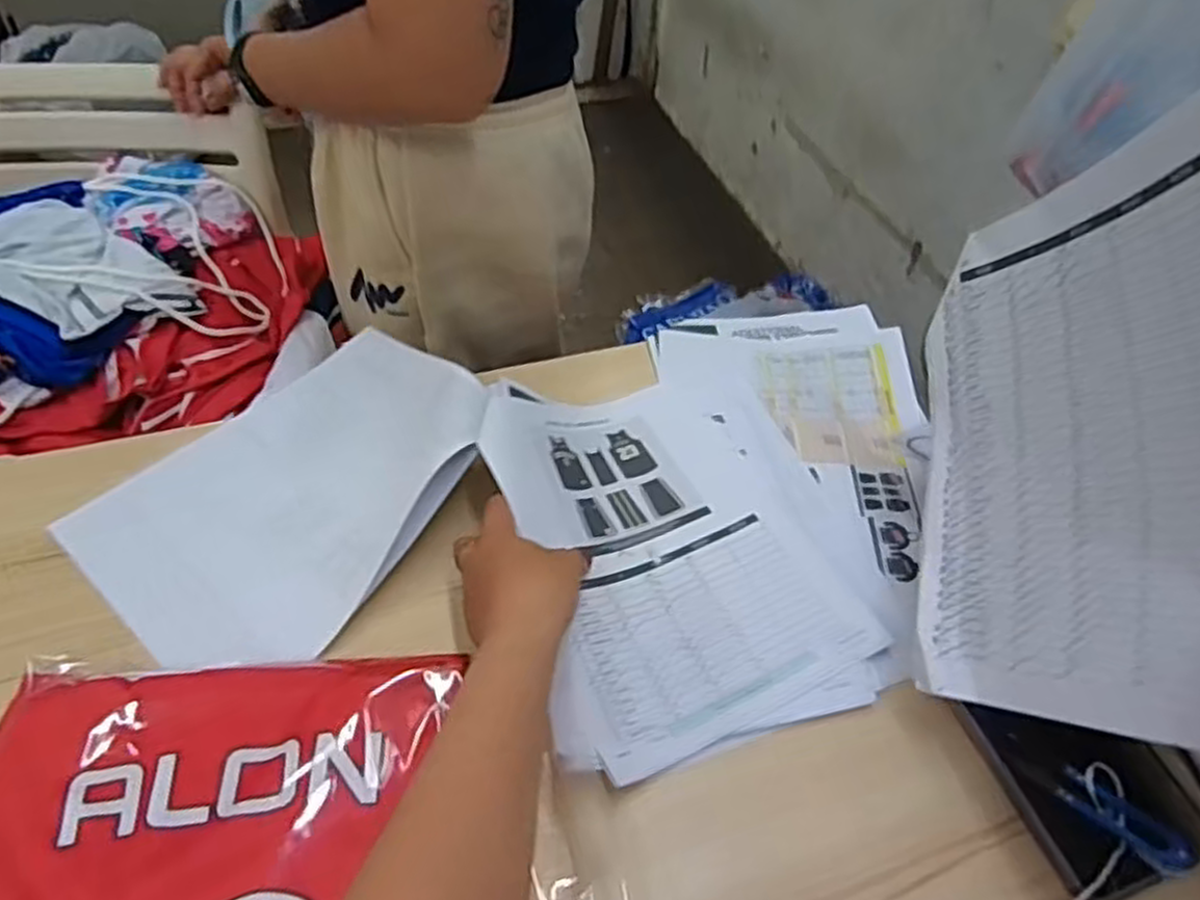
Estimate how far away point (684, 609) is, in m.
0.53
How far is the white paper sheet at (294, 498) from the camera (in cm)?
59.2
